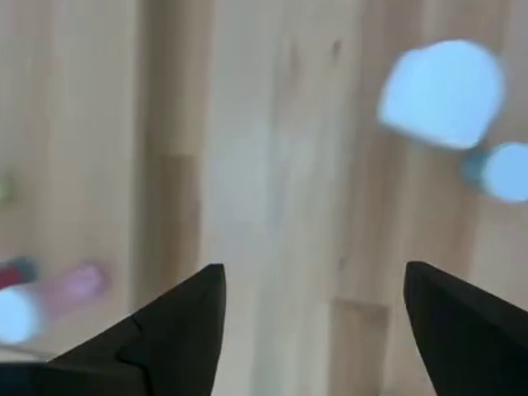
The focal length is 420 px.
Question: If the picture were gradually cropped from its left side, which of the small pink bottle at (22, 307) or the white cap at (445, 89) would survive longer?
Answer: the white cap

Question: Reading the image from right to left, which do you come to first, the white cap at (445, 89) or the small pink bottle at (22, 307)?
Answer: the white cap

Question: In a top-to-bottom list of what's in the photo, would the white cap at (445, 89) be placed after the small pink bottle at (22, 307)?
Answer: no

